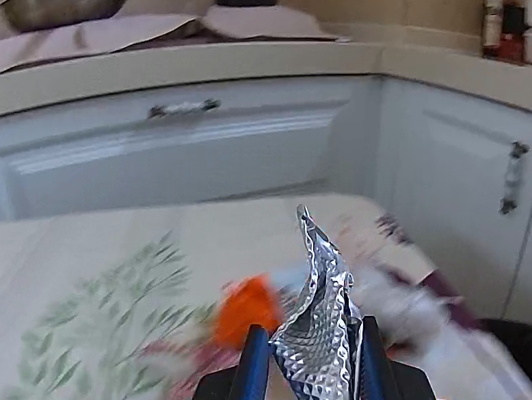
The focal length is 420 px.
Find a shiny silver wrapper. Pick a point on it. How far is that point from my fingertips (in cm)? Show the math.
Where the fingertips would meet: pixel (310, 341), depth ≈ 13.1 cm
Shiny silver wrapper: pixel (318, 342), depth ≈ 11.6 cm
Ahead = object depth − fingertip depth = 11.6 − 13.1 = -1.5 cm
Right of the fingertips ≈ 0.2 cm
Down from the fingertips ≈ -0.4 cm
Total distance = √(ahead² + right² + down²) = √((-1.5)² + 0.2² + (-0.4)²) = 1.6 cm
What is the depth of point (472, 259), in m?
0.722
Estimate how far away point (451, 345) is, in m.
0.278
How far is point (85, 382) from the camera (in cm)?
23.1
